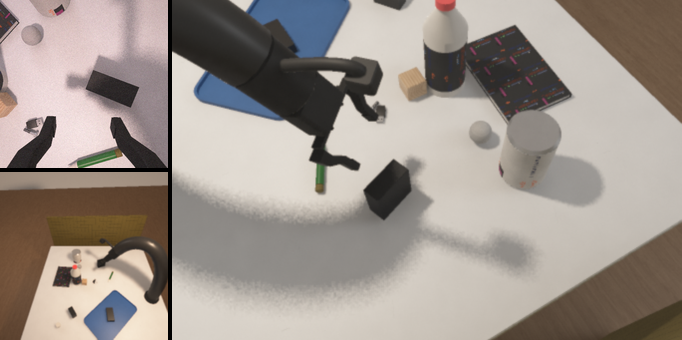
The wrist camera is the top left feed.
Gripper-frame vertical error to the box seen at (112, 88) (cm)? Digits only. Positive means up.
2.7
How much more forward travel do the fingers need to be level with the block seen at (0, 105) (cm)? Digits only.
8.4
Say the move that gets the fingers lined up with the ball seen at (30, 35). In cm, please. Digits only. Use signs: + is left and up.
[9.1, 8.6]
